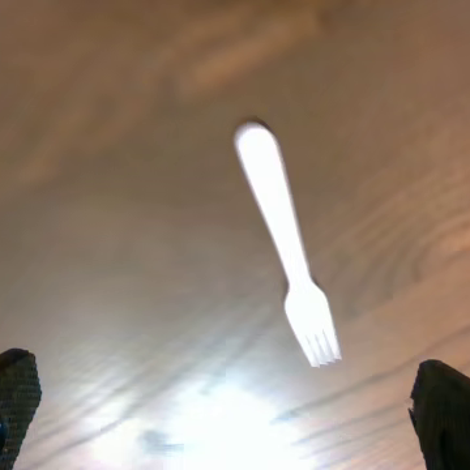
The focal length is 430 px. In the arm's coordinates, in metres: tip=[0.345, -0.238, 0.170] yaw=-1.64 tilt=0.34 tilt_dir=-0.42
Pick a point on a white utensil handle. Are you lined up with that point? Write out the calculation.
White utensil handle: pixel (259, 152)
Spot straight below the gripper: (189, 257)
Error right in the picture ≈ 0.043 m
Error up in the picture ≈ 0.067 m
Picture right, in the arm's axes = (cos(yaw), sin(yaw)) = (cos(-1.64), sin(-1.64)) = (-0.069, -0.998)
Picture up, in the arm's axes = (-sin(yaw), cos(yaw)) = (0.998, -0.069)
Move = error right × picture right + error up × picture up = 0.043 × (-0.069, -0.998) + 0.067 × (0.998, -0.069) = (0.064, -0.048) m
Target = tip + move = (0.345, -0.238) + (0.064, -0.048) = (0.409, -0.286) m
Distance to move = √(0.064² + (-0.048)²) = 0.080 m
Lined up (within 0.02 m)? 0.080 ≥ 0.02, so no
